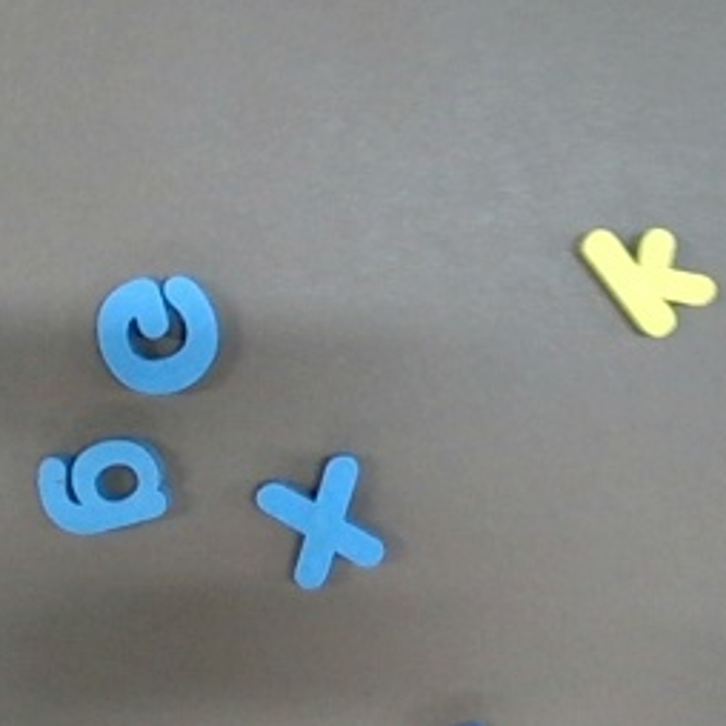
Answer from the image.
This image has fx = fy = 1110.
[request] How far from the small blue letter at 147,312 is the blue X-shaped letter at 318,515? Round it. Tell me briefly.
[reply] Around 3 inches, point to point.
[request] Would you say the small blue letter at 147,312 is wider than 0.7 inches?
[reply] Yes.
